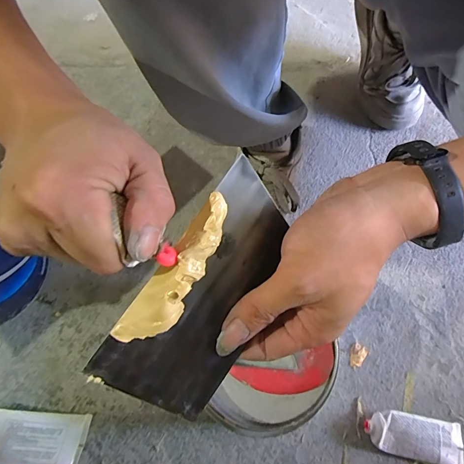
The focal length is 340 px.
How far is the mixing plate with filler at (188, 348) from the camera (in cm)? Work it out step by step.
Edge pixels: (259, 178), (107, 386)
Actual size ≈ 15.1 cm
Apparent size = √((259 − 107)² + (386 − 178)²) = 258 px
Distance = focal length × actual size ÷ apparent size = 340 × 15.1 ÷ 258 = 19.9 cm
